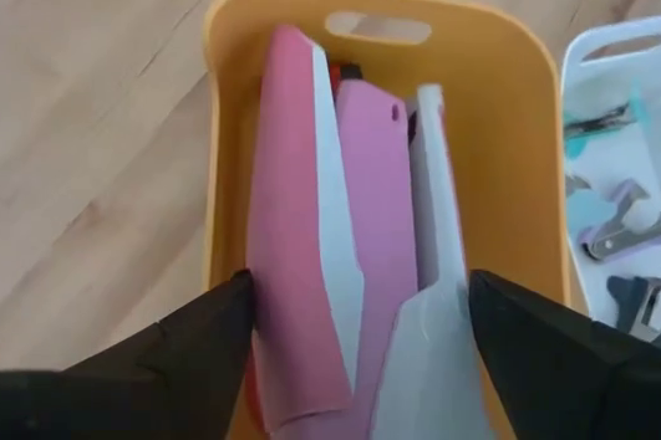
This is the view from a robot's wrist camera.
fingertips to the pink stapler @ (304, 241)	2.2 cm
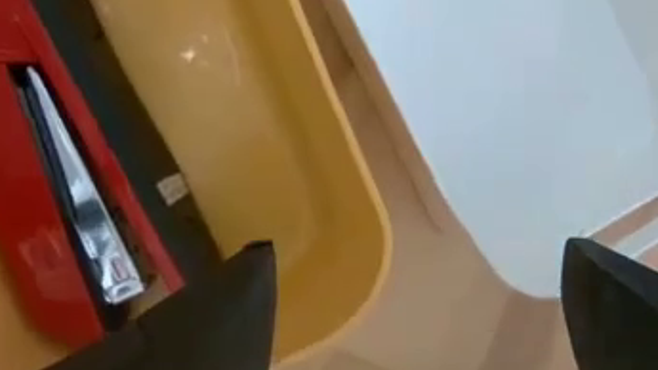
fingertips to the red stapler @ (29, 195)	17.2 cm
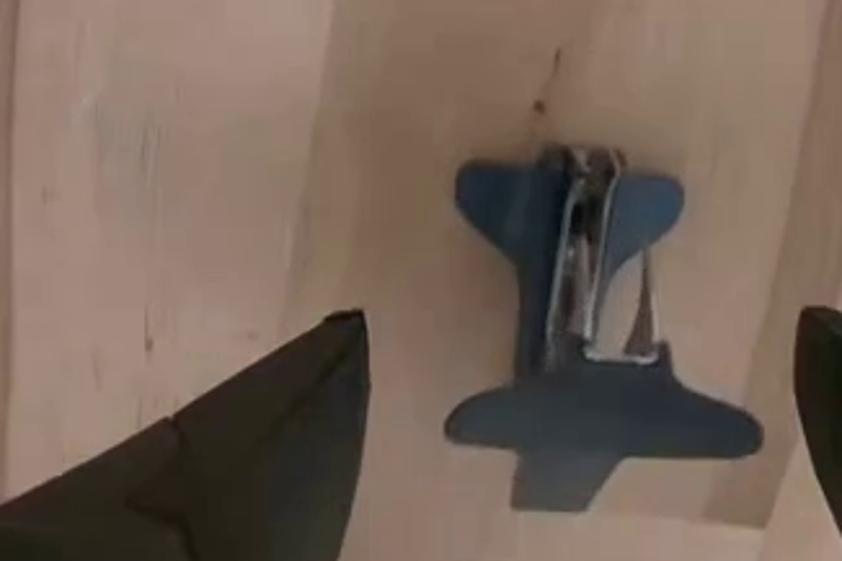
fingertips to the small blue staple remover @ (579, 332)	2.6 cm
